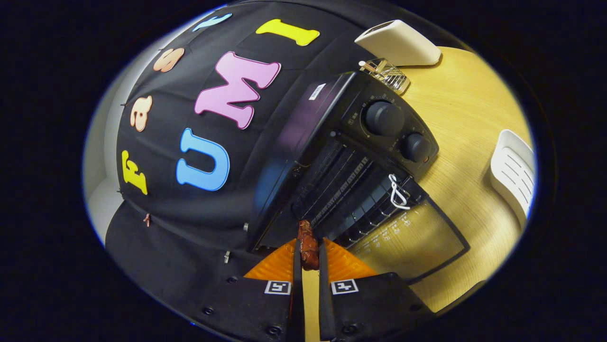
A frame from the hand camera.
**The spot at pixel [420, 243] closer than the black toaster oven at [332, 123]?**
Nope

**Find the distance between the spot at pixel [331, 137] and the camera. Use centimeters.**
12

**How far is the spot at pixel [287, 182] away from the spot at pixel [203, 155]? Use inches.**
27

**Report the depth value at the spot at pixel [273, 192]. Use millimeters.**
164

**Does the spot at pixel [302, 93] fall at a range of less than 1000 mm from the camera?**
Yep

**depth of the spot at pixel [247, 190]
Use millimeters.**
737

